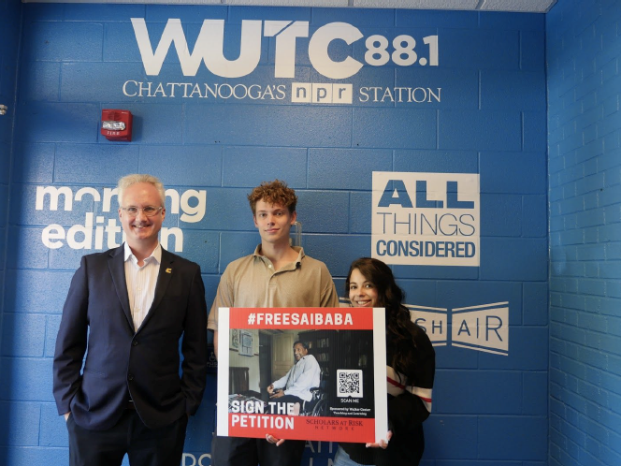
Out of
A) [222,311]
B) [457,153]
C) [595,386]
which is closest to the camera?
[222,311]

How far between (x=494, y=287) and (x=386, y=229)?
70cm

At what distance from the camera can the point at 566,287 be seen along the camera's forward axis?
7.63 ft

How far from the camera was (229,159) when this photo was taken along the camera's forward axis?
2511 mm

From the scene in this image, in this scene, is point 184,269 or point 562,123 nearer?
point 184,269

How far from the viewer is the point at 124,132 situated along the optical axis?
2.45 m

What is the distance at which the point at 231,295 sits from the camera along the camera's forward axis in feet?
6.88

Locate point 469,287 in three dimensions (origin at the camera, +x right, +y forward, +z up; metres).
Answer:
(0.92, 2.45, -0.32)

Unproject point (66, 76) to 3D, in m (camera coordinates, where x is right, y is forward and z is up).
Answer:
(-1.46, 2.58, 0.94)

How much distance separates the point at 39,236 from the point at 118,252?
3.04ft

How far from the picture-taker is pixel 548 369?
2433mm

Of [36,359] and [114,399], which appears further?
[36,359]

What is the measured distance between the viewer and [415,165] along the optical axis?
2.49 m

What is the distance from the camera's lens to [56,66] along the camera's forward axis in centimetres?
259

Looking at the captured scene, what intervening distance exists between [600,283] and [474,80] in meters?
1.33

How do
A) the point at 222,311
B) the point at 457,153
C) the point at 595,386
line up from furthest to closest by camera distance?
1. the point at 457,153
2. the point at 595,386
3. the point at 222,311

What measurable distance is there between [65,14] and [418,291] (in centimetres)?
269

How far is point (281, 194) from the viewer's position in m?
2.01

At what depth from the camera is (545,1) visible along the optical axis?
247 cm

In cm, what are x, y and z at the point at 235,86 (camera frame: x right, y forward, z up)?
(-45, 255, 87)

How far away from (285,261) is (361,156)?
0.84 m

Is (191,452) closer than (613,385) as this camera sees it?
No

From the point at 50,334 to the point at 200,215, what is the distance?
1.08 metres
